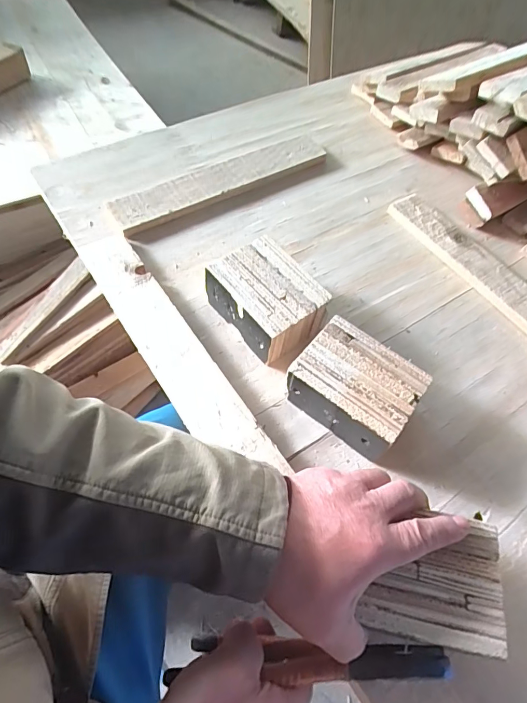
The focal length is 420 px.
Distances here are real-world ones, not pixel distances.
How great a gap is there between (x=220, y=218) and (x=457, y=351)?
15.25 inches

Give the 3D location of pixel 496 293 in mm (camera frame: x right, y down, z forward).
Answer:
(319, -80, 569)

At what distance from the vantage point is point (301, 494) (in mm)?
306

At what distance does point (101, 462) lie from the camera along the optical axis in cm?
26.2

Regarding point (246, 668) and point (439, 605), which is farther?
point (439, 605)

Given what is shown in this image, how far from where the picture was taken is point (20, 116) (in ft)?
4.005

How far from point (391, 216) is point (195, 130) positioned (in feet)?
1.518

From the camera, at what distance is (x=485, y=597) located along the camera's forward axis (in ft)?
0.998

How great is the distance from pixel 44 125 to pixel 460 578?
1.829m

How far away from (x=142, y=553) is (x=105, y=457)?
0.065 m

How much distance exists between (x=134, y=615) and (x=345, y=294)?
43.8 centimetres

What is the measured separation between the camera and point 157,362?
1.500 feet

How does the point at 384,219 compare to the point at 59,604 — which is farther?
the point at 384,219

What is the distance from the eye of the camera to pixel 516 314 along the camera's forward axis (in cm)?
55.4

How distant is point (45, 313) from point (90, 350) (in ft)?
0.482

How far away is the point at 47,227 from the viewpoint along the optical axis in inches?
49.70

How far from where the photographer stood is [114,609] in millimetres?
404

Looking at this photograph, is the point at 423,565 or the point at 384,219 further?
the point at 384,219

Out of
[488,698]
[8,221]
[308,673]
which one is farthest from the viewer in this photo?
[8,221]

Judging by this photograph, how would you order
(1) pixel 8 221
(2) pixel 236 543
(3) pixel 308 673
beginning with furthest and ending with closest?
(1) pixel 8 221, (3) pixel 308 673, (2) pixel 236 543

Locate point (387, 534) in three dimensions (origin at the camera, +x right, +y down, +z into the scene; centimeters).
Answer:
(8.6, 12.6, 28.6)

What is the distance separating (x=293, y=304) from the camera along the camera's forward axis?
460 mm

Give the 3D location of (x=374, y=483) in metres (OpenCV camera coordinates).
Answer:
(0.087, 0.103, 0.324)
